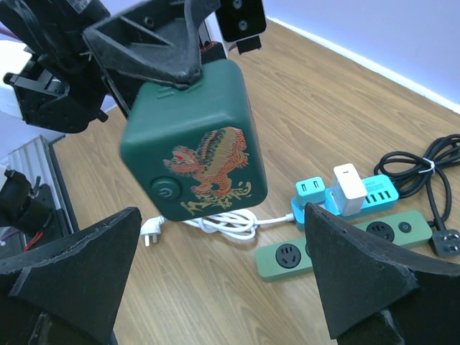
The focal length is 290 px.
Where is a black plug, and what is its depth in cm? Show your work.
Position in the image: (444, 242)
Endpoints: (445, 230), (445, 256)
Size in pixels = 256 - 230 = 26 px
Real size: about 3.5 cm
Distance = focal length * real size / size in pixels = 290 * 3.5 / 26 = 39.0 cm
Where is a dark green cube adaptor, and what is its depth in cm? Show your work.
Position in the image: (190, 150)
Endpoints: (123, 160), (255, 128)
Size in pixels = sqrt((255 - 123)^2 + (160 - 128)^2) = 136 px
Real size: about 5.7 cm
Distance = focal length * real size / size in pixels = 290 * 5.7 / 136 = 12.2 cm
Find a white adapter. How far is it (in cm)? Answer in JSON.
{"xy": [348, 190], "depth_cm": 38.6}
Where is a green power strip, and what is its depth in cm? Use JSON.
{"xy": [283, 260], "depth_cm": 41.0}
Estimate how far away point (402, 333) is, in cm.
6.8
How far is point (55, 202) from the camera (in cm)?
60.8
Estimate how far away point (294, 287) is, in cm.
41.5
